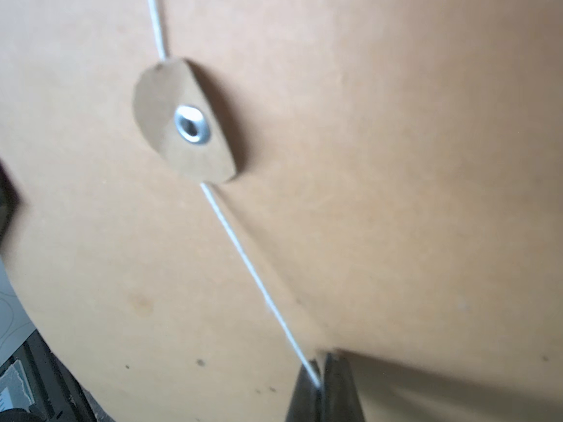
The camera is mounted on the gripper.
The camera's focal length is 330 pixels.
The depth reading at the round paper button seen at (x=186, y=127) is 67 millimeters.
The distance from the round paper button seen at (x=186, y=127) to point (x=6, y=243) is 120 millimeters.
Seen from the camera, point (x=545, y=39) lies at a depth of 38 millimeters.
